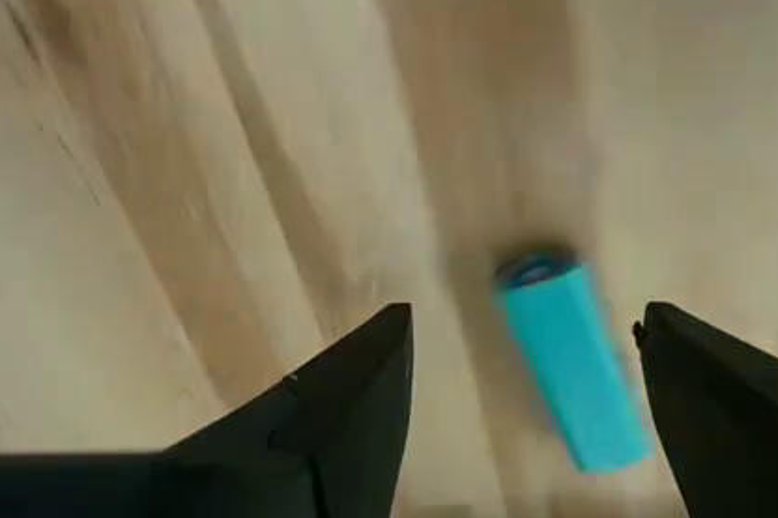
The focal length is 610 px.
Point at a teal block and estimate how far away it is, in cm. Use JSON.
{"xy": [575, 358], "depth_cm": 16.4}
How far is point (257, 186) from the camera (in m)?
0.156
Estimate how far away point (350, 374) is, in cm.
7.5
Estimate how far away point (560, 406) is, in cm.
17.1
